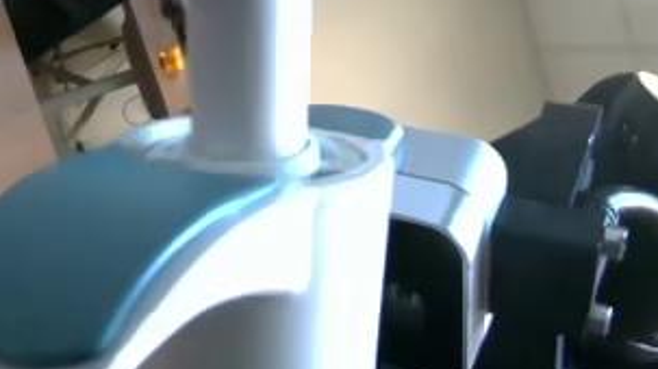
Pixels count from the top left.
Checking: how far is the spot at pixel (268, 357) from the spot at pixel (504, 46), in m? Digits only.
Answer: 4.323
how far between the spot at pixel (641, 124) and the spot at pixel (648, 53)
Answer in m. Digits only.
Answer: 3.640
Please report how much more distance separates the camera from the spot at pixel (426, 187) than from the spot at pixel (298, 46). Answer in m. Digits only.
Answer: 0.054
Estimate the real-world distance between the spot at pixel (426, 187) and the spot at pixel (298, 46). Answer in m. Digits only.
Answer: 0.058
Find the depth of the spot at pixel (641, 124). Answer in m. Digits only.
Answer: 0.198
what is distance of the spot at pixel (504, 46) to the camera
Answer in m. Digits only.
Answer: 4.195
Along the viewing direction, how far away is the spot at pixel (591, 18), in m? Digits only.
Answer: 3.725
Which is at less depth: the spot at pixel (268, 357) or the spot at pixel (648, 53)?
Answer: spot at pixel (268, 357)
